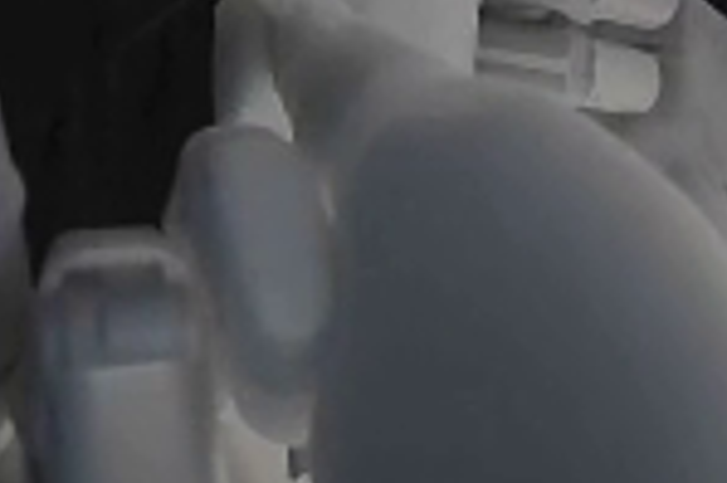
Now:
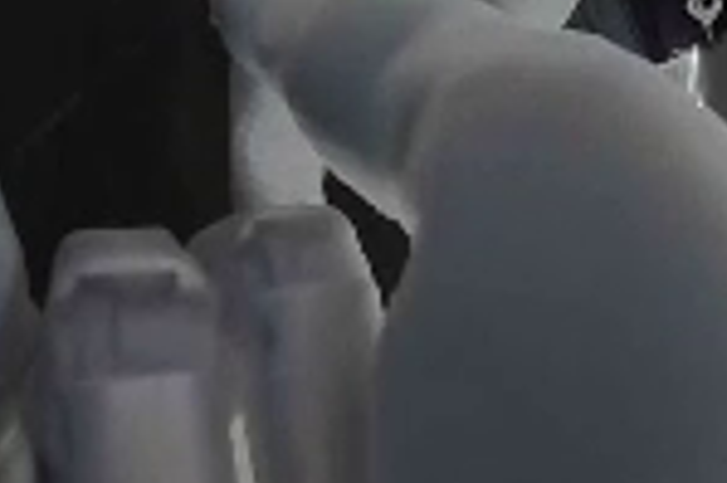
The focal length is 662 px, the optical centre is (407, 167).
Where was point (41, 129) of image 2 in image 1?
[140, 37]
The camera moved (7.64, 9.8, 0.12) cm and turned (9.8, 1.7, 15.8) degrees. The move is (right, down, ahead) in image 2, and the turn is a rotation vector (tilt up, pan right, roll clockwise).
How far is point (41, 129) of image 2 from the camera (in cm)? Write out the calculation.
Same point in image 1: (140, 37)
Lens distortion: too large to triangulate
Depth by eye ≈ 54.3 cm
